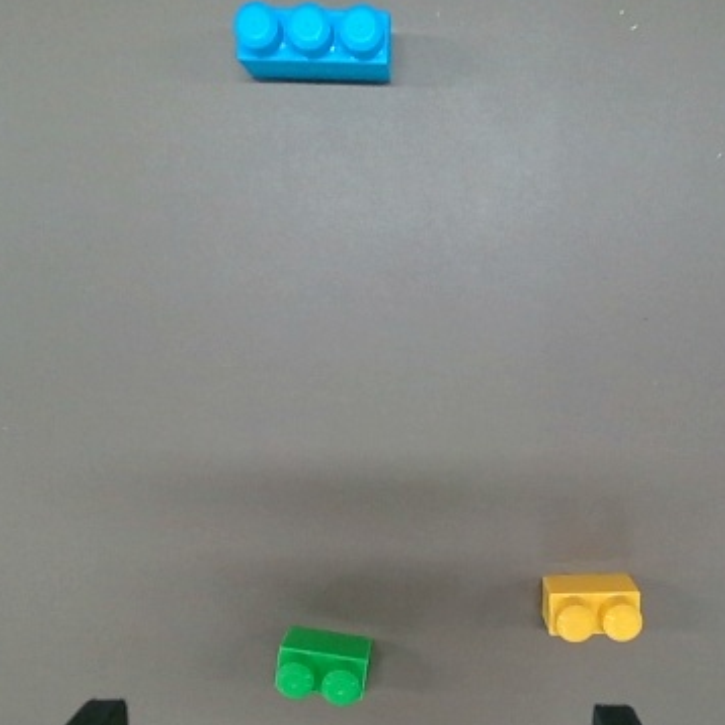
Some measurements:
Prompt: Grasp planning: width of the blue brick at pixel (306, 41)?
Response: Looks like 46 mm.

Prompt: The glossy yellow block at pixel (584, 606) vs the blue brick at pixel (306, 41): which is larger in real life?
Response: The blue brick is the bigger object.

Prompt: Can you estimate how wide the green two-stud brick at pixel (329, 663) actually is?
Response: Maybe 62 mm.

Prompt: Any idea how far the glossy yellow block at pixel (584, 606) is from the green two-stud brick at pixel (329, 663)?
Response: Best guess: 179 mm.

